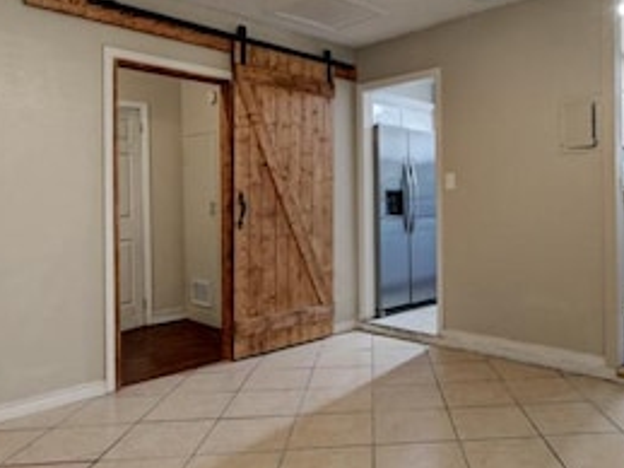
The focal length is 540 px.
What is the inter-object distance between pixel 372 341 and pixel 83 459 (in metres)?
2.30

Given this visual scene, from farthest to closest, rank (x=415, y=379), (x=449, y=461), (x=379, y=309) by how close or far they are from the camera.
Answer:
1. (x=379, y=309)
2. (x=415, y=379)
3. (x=449, y=461)

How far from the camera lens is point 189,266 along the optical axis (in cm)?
571

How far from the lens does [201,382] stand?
376cm

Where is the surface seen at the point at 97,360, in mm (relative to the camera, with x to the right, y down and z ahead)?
(-1203, 745, 3693)

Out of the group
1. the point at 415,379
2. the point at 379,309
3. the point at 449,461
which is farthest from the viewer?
the point at 379,309

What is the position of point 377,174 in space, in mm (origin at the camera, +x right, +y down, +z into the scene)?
(690, -574, 5051)

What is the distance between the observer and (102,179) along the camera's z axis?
3663 millimetres

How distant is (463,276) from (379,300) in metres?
1.27

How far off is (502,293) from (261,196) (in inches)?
77.8

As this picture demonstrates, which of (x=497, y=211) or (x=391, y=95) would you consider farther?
(x=391, y=95)

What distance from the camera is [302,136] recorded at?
4514 millimetres

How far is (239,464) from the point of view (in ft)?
8.40

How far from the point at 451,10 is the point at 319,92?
1.34 m

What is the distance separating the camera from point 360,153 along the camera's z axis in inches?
191

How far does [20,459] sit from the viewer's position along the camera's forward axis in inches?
113

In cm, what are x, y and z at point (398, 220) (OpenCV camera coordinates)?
(94, -15, 530)

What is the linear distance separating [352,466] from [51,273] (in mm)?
2130

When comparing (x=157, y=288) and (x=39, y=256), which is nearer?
(x=39, y=256)

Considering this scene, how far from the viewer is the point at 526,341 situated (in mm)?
3627

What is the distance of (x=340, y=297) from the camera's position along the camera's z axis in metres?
4.88

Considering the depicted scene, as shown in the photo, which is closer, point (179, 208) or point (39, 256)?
point (39, 256)

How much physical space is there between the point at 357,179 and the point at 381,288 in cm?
108
